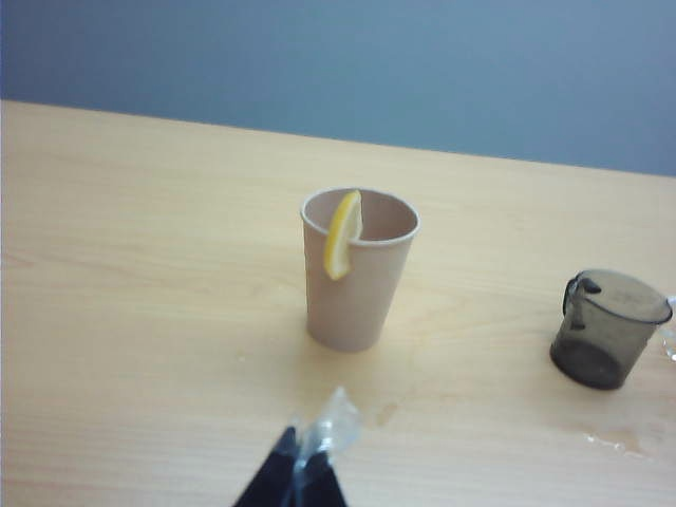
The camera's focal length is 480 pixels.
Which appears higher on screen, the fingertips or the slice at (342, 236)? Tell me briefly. The slice at (342, 236) is higher in the photo.
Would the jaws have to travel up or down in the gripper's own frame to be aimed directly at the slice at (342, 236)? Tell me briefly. It's down.
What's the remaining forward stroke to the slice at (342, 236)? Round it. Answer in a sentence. Projected onto the approach axis, the distance from the fingertips to the slice at (342, 236) comes to 0.16 m.
